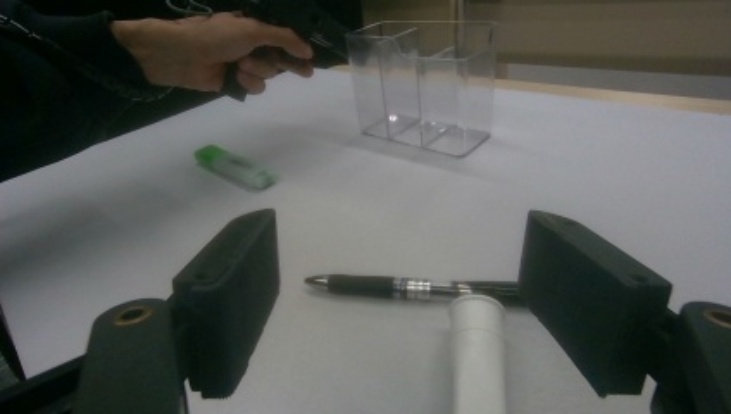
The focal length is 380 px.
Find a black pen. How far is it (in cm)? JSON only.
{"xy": [374, 287], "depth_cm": 21.5}
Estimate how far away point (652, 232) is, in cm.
23.0
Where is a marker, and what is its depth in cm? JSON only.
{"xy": [226, 164], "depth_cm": 36.4}
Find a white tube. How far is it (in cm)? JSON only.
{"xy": [476, 309], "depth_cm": 17.0}
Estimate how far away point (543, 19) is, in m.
1.515
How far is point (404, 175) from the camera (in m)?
0.327
